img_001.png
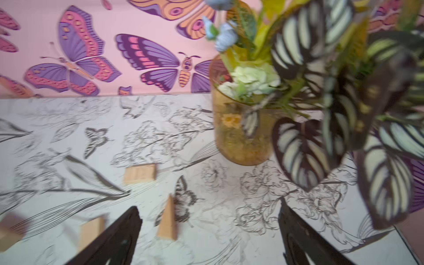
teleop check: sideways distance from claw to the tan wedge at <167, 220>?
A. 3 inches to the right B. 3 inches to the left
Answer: B. 3 inches to the left
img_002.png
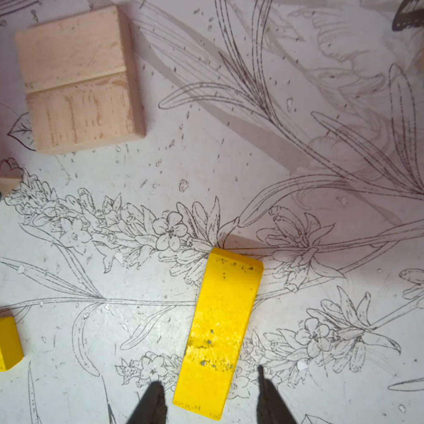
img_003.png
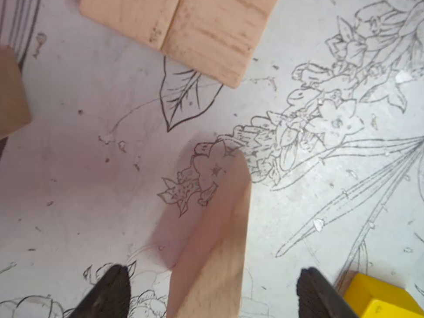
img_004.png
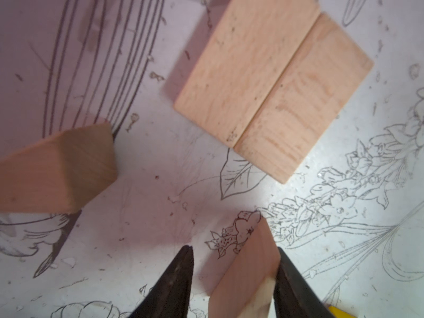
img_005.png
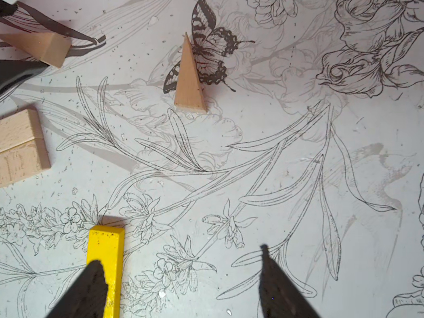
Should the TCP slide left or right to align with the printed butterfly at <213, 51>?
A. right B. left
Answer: A. right
